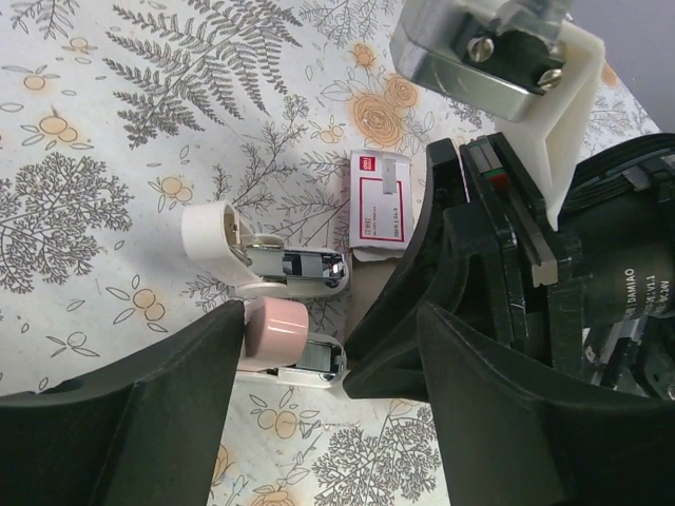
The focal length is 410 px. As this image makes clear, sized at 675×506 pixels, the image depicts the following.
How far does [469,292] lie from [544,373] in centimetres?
5.1

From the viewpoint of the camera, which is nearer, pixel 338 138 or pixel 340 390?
pixel 340 390

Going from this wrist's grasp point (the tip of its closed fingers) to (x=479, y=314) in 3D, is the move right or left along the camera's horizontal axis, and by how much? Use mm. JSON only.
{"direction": "right", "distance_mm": 51}

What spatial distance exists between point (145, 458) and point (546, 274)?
0.105m

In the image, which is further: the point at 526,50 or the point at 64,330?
the point at 64,330

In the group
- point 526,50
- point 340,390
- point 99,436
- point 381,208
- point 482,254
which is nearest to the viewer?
point 99,436

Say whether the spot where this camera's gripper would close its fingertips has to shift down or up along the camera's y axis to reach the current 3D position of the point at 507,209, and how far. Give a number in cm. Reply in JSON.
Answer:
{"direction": "up", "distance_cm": 3.4}

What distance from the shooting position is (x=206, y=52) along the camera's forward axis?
247mm

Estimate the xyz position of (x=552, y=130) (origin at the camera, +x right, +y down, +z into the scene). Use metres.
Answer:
(0.057, -0.034, 0.109)

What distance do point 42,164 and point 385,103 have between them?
21.8cm

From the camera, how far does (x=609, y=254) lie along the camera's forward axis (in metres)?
0.133

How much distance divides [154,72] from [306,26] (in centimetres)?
11.9

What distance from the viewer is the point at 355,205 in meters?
0.245

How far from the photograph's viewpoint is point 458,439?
0.335 feet

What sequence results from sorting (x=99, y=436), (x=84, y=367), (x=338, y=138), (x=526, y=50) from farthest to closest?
(x=338, y=138)
(x=84, y=367)
(x=526, y=50)
(x=99, y=436)

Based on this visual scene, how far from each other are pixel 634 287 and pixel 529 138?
2.54 inches

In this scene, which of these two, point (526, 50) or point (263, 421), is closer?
point (526, 50)

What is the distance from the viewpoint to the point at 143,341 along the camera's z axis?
18.6 cm

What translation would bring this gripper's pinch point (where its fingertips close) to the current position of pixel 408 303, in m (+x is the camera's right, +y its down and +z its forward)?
(0.036, 0.002, 0.044)

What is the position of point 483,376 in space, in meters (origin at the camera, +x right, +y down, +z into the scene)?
(0.030, 0.025, 0.085)

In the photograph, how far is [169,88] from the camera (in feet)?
0.752

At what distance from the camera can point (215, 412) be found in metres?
0.115

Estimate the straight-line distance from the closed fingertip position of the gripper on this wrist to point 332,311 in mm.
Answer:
84

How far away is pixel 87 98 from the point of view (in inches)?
8.16

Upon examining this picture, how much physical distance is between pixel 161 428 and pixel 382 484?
0.169m

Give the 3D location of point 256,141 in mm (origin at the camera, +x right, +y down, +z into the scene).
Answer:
(-49, -69, 244)

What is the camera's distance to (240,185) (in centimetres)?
23.1
